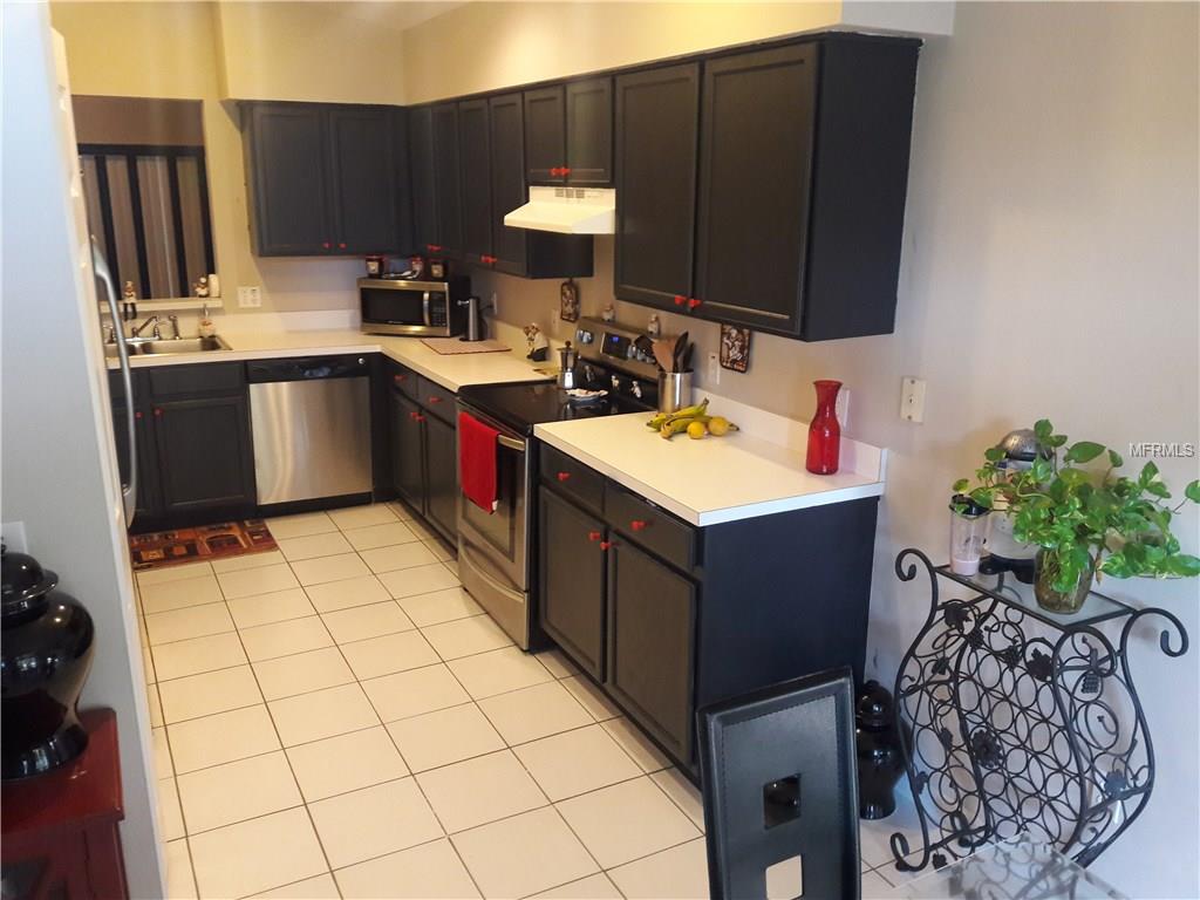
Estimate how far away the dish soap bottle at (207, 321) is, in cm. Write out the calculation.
Edge pixels: (203, 301), (207, 337)
Physical size ≈ 19.7 cm
Size in the image = sqrt((207 - 203)^2 + (337 - 301)^2) = 36 px
Focal length ≈ 970 px
Distance from the camera = focal length * physical size / size in the image = 970 * 19.7 / 36 = 530.8 cm
